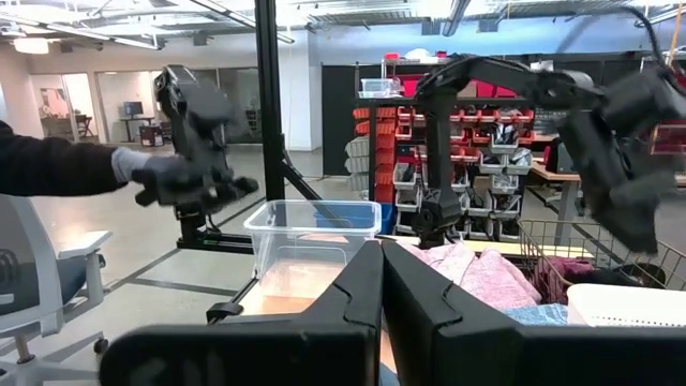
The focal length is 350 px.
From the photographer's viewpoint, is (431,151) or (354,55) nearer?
(431,151)

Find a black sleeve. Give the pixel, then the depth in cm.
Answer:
[54,166], 47.8 cm

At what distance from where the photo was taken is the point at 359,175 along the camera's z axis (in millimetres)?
2981

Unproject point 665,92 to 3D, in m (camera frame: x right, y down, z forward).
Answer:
(0.387, -0.124, 0.416)

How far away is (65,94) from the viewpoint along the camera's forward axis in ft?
16.201

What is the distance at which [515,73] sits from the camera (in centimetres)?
55.9

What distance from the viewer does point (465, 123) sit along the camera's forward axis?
226.8 centimetres

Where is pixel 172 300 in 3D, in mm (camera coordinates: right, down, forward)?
(-1078, 660, 2169)

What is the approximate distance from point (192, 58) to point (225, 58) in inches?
19.38

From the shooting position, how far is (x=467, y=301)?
0.214 feet

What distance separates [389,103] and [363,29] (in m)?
3.209

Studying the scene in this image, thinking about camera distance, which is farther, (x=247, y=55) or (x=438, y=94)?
(x=247, y=55)

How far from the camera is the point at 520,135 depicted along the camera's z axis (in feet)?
7.227

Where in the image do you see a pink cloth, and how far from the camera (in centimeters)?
(483,272), 58.4 centimeters

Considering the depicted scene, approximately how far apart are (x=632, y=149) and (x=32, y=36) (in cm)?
666.7

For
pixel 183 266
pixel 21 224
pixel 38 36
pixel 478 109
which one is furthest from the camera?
pixel 38 36

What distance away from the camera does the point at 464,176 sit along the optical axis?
2342mm

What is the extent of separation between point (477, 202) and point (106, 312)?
242.0cm

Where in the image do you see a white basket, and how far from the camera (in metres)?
(628, 303), 0.272 metres

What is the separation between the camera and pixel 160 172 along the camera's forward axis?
46.6 cm

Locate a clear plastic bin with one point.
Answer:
(303, 236)
